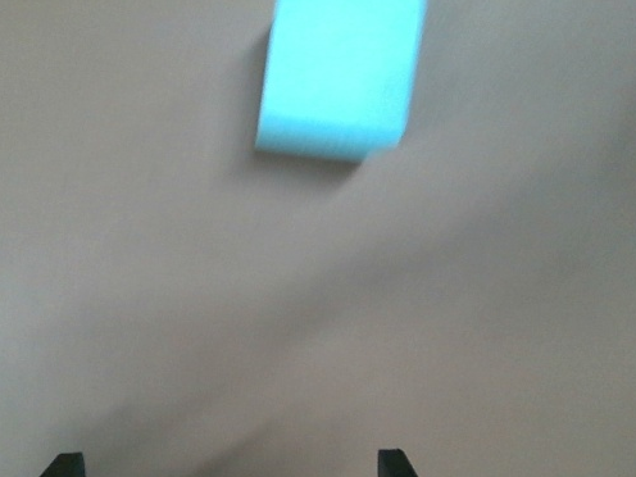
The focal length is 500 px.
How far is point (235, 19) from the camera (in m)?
0.25
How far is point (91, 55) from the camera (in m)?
0.25
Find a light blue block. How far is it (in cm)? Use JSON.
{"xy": [348, 25], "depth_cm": 19.5}
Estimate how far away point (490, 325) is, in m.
0.27
